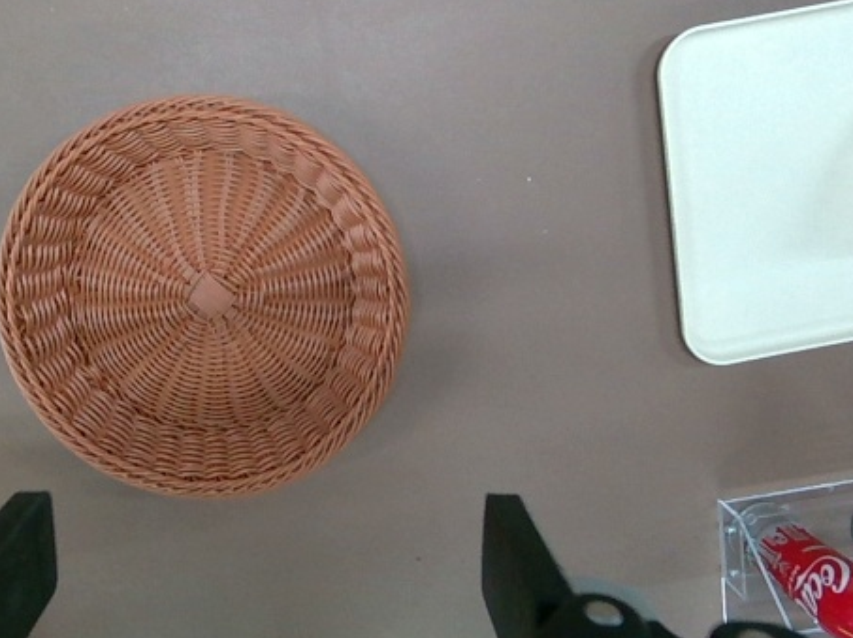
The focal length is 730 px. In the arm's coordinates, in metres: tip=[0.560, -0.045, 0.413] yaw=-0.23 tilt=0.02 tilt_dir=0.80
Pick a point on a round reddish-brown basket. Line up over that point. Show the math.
Round reddish-brown basket: at (204, 281)
Spot straight below the gripper: (303, 264)
Offset right in the picture ≈ -0.076 m
Offset up in the picture ≈ -0.012 m
Picture right, in the arm's axes = (cos(yaw), sin(yaw)) = (cos(-0.23), sin(-0.23)) = (0.974, -0.228)
Picture up, in the arm's axes = (-sin(yaw), cos(yaw)) = (0.228, 0.974)
Move = offset right · picture right + offset up · picture up = -0.076 · (0.974, -0.228) + (-0.012) · (0.228, 0.974) = (-0.077, 0.006) m
New position = tip + move = (0.560, -0.045) + (-0.077, 0.006) = (0.483, -0.039) m
Distance to move = √((-0.077)² + 0.006²) = 0.077 m
Lined up to begin with (within 0.02 m)? 0.077 ≥ 0.02, so no
